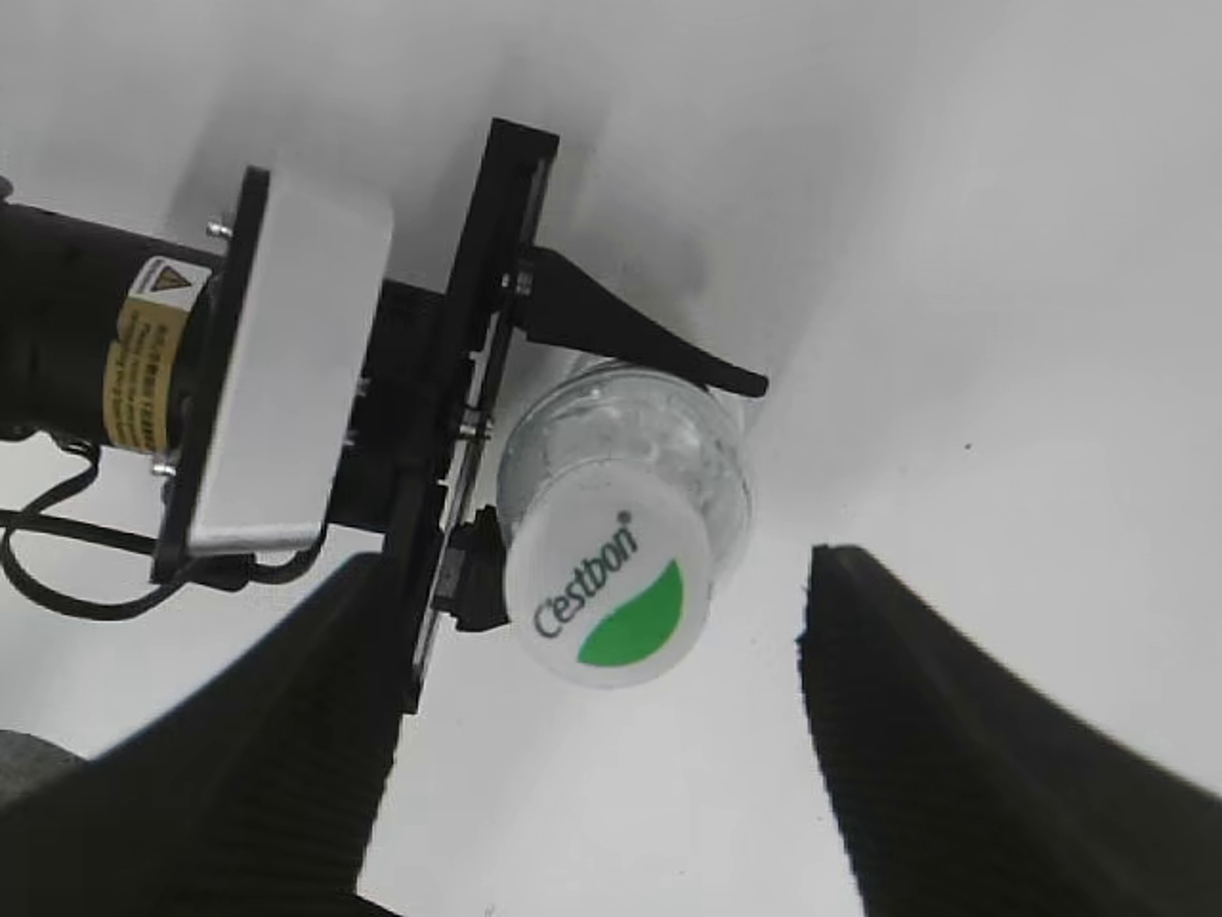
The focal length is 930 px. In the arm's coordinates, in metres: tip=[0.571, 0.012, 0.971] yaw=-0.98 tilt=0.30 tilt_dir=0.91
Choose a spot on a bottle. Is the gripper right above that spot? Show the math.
Bottle: at (621, 482)
Where the gripper would land: (621, 550)
Offset right in the image ≈ -0.001 m
Offset up in the image ≈ 0.010 m
Image right, in the arm's axes = (cos(yaw), sin(yaw)) = (cos(-0.98), sin(-0.98)) = (0.557, -0.830)
Image up, in the arm's axes = (-sin(yaw), cos(yaw)) = (0.830, 0.557)
Move = offset right × image right + offset up × image up = -0.001 × (0.557, -0.830) + 0.010 × (0.830, 0.557) = (0.008, 0.006) m
New position = tip + move = (0.571, 0.012) + (0.008, 0.006) = (0.579, 0.018) m
Length of the move = √(0.008² + 0.006²) = 0.010 m
Lined up (within 0.02 m)? 0.010 < 0.02, so yes
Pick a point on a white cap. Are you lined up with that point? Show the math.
White cap: at (608, 568)
Where the gripper would land: (621, 550)
Offset right in the image ≈ -0.002 m
Offset up in the image ≈ -0.003 m
Image right, in the arm's axes = (cos(yaw), sin(yaw)) = (cos(-0.98), sin(-0.98)) = (0.557, -0.830)
Image up, in the arm's axes = (-sin(yaw), cos(yaw)) = (0.830, 0.557)
Move = offset right × image right + offset up × image up = -0.002 × (0.557, -0.830) + (-0.003) × (0.830, 0.557) = (-0.004, 0.000) m
New position = tip + move = (0.571, 0.012) + (-0.004, 0.000) = (0.567, 0.012) m
Length of the move = √((-0.004)² + 0.000²) = 0.004 m
Lined up (within 0.02 m)? 0.004 < 0.02, so yes
